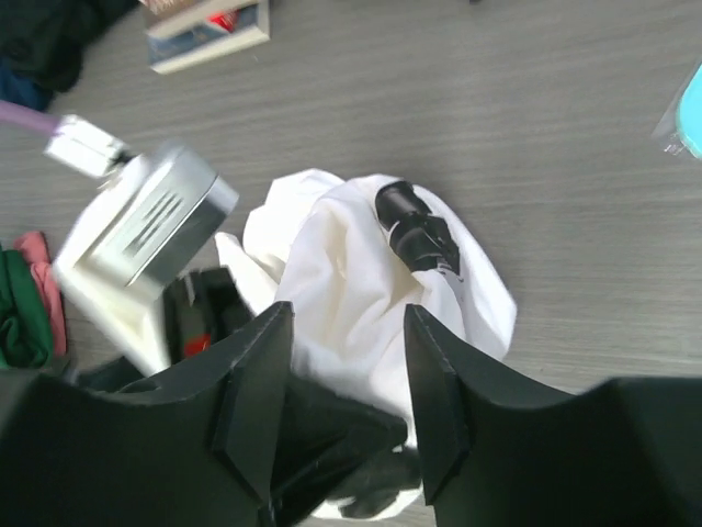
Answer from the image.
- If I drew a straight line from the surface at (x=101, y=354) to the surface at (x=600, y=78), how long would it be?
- 55.3 cm.
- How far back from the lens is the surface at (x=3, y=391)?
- 3.4 cm.
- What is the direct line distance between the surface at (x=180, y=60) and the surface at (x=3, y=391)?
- 48.6 cm.
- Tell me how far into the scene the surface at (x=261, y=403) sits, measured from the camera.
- 10.4 cm.
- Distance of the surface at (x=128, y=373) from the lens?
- 15.9 cm.
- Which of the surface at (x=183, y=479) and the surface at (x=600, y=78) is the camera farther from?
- The surface at (x=600, y=78).
